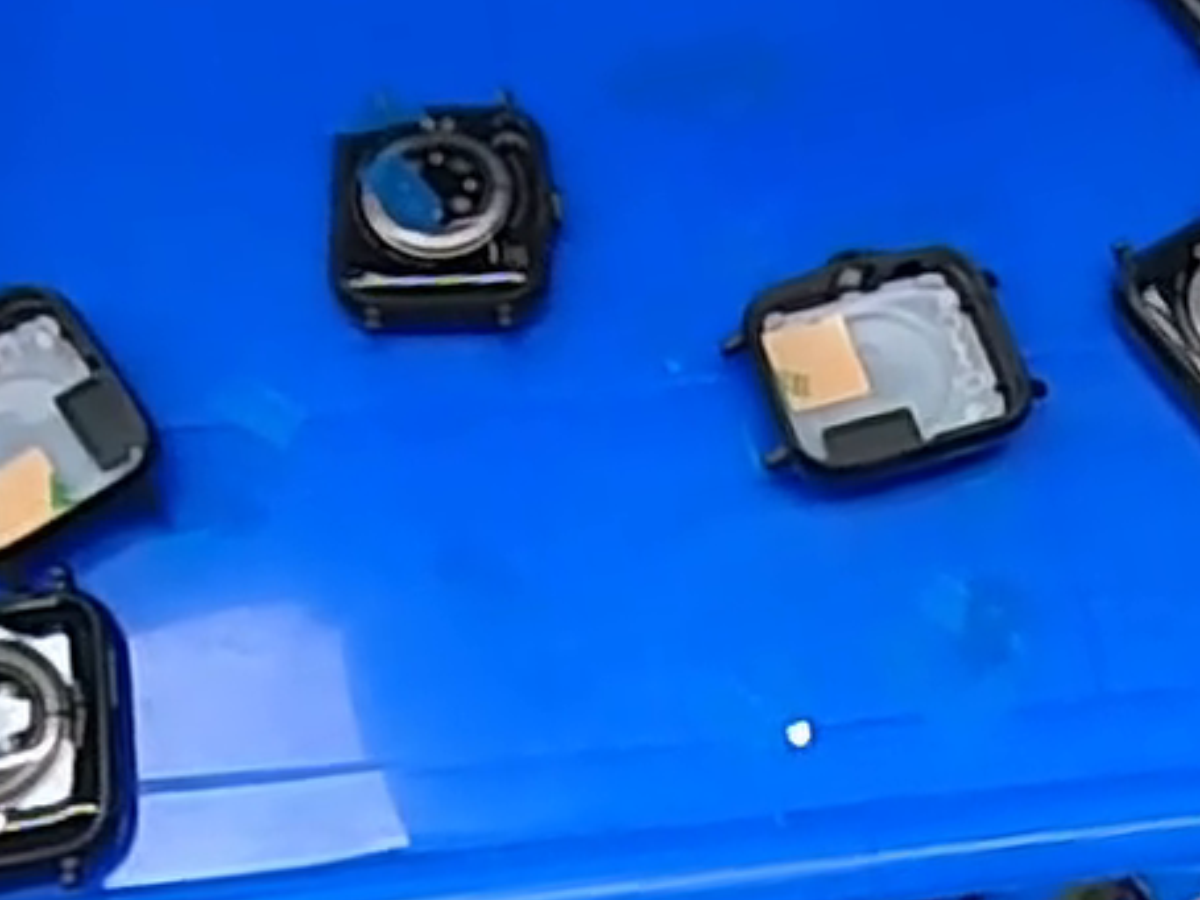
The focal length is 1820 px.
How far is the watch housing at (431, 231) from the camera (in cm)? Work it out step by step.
Endpoints: (330, 219), (561, 219)
Physical size ≈ 3.9 cm
Size in the image = 561 − 330 = 231 px
Depth = focal length × physical size ÷ size in the image = 1820 × 3.9 ÷ 231 = 30.7 cm
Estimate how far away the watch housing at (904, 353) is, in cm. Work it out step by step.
Endpoints: (766, 460), (1028, 367)
Physical size ≈ 4.6 cm
Size in the image = √((1028 − 766)² + (460 − 367)²) = 278 px
Depth = focal length × physical size ÷ size in the image = 1820 × 4.6 ÷ 278 = 30.1 cm
